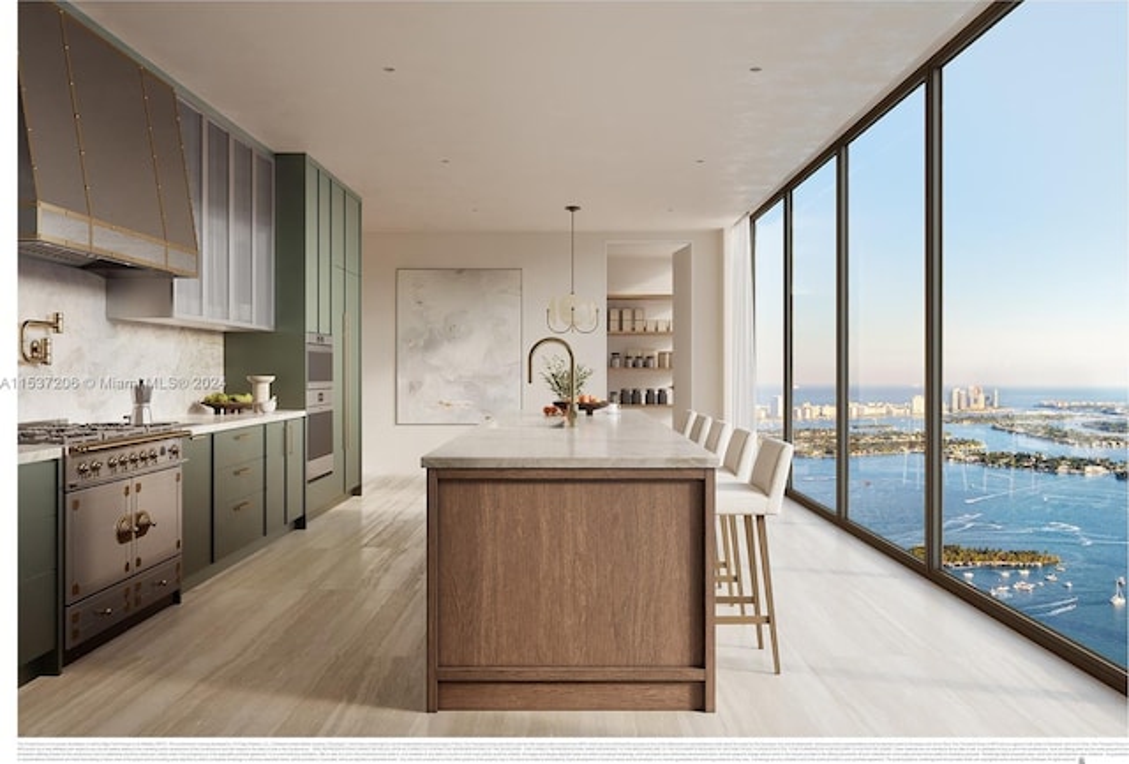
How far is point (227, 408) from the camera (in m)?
5.602
